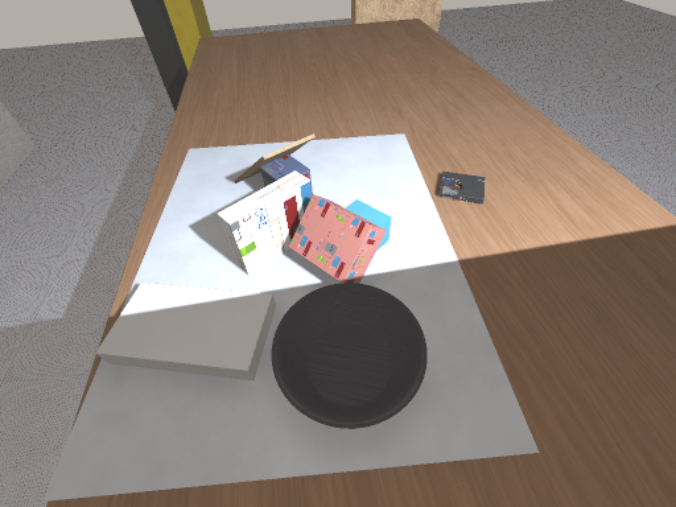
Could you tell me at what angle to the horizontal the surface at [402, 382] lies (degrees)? 50
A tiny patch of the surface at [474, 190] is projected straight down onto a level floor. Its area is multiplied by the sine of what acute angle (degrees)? 89
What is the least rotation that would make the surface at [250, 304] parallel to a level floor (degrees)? 0
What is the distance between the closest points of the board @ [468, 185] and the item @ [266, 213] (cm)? 20
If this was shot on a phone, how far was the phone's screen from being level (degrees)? 42
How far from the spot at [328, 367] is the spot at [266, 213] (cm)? 18
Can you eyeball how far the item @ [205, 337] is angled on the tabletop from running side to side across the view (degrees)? 7
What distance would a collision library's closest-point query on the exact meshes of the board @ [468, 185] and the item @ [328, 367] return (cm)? 24
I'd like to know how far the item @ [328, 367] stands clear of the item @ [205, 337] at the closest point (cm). 3
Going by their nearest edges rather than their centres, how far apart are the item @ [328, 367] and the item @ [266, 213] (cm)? 10
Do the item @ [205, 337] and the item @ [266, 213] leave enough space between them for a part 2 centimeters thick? yes
